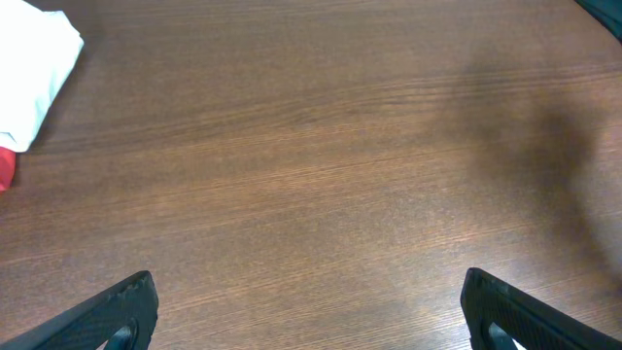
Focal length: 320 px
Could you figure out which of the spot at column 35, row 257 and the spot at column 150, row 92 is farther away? the spot at column 150, row 92
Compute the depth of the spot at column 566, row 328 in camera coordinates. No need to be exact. roughly 61 millimeters
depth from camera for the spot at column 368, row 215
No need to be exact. roughly 334 millimeters
